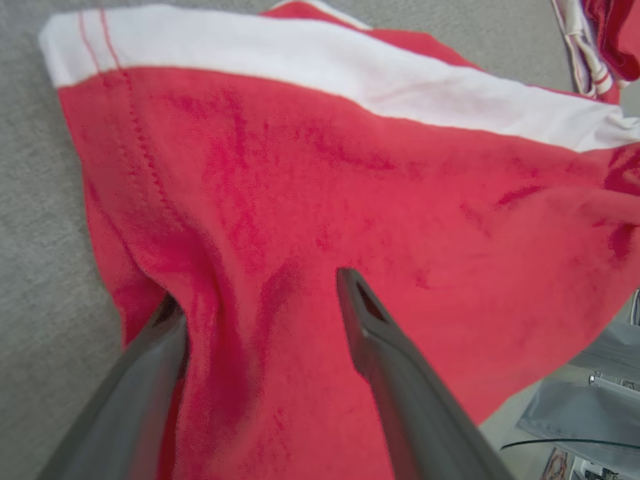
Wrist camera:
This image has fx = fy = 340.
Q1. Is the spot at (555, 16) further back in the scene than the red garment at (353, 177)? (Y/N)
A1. Y

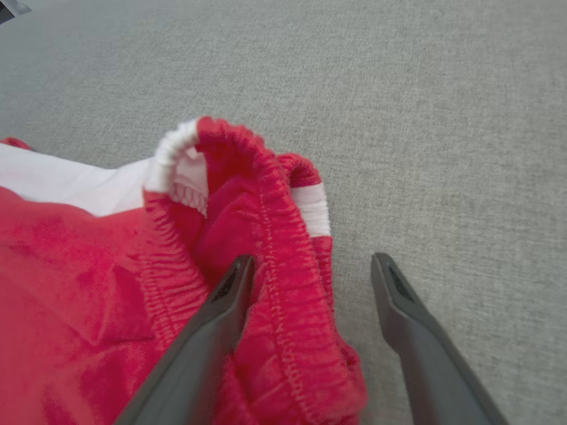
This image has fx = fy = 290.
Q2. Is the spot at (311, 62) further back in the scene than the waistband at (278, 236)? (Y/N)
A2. Y

